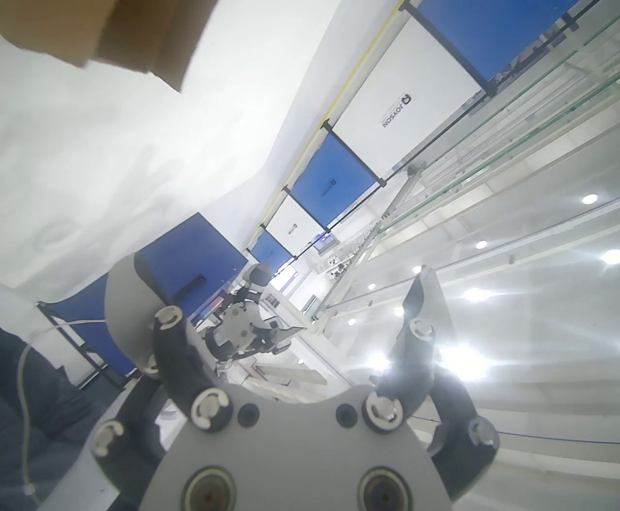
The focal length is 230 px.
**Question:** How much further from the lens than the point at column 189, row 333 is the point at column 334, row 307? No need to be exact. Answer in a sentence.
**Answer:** My estimate is 6.8 meters.

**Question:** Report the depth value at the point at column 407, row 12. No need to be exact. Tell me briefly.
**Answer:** Roughly 2.0 meters from the viewpoint.

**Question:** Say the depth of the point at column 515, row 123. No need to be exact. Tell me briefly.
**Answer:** About 3.9 meters.

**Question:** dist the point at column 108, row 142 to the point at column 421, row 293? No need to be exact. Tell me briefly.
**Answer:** approx 0.3 meters

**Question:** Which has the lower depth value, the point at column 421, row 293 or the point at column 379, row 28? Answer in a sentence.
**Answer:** The closer one is the point at column 421, row 293.

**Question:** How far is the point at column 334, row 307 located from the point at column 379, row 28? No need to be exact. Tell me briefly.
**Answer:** Straight line: 6.1 meters.

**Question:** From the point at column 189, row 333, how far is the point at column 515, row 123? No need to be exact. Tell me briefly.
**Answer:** Best guess: 5.9 meters.

